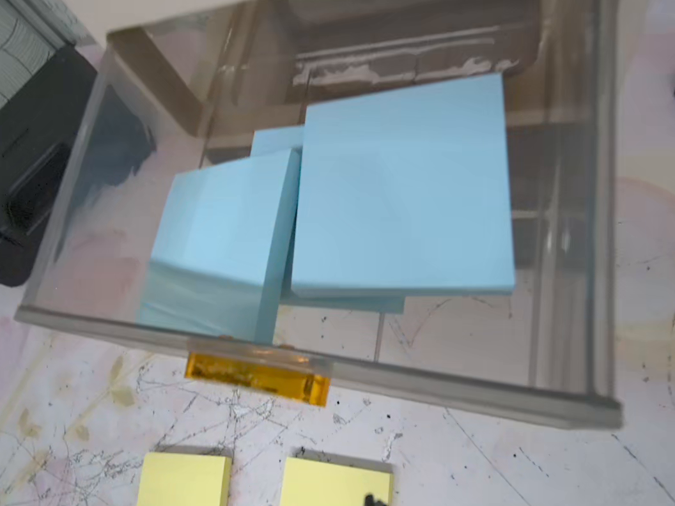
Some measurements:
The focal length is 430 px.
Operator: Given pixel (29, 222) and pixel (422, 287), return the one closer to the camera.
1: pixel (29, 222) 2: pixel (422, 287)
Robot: 2
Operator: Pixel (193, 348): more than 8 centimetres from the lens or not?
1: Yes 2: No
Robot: 1
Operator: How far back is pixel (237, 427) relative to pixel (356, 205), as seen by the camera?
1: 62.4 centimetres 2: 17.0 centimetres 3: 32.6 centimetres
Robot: 2
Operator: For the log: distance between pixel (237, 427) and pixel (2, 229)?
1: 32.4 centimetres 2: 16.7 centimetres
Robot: 1
